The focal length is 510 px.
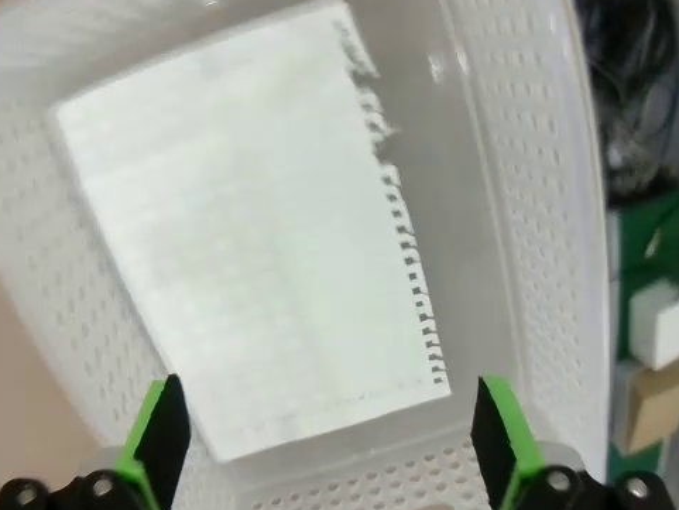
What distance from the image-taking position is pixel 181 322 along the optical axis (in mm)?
245

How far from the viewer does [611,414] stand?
1.261 metres

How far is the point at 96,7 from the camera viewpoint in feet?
0.474

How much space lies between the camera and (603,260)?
0.571 ft

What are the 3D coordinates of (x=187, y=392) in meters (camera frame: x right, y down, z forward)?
(-0.081, 0.073, 0.260)

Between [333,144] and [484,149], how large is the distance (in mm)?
71

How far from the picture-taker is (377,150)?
22.6cm

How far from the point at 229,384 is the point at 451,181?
0.153 metres

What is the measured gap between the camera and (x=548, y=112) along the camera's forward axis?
17.1cm

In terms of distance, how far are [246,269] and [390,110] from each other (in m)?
0.099

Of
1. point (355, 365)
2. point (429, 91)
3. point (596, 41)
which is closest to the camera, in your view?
point (429, 91)

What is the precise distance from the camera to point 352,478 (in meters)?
0.285

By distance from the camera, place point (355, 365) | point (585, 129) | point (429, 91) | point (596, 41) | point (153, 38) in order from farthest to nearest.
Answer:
1. point (596, 41)
2. point (355, 365)
3. point (429, 91)
4. point (153, 38)
5. point (585, 129)

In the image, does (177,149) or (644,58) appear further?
(644,58)

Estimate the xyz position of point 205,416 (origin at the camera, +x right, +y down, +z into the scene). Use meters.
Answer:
(-0.074, 0.089, 0.267)

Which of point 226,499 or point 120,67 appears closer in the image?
point 120,67

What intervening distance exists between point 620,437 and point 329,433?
1304 millimetres

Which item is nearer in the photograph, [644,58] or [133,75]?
[133,75]

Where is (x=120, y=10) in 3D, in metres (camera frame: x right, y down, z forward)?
(-0.076, -0.085, 0.154)

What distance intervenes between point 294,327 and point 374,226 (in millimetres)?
64

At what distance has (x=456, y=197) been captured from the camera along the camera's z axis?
240 millimetres

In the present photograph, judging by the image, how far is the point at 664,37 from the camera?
1.028 metres

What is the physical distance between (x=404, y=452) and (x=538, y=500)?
8.65 inches
